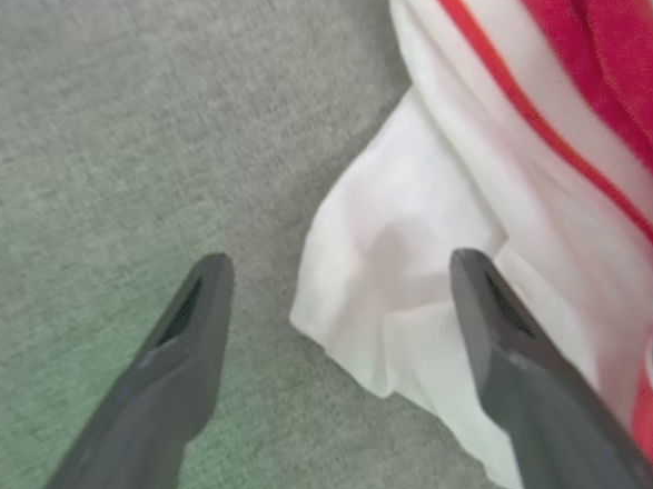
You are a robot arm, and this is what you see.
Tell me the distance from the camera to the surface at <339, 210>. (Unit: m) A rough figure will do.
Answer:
0.12
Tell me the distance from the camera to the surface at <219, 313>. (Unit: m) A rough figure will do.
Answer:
0.09
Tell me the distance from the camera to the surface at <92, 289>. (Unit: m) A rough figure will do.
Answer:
0.12
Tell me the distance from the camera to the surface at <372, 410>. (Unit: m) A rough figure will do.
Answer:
0.12
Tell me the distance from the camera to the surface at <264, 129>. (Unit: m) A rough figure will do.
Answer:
0.12
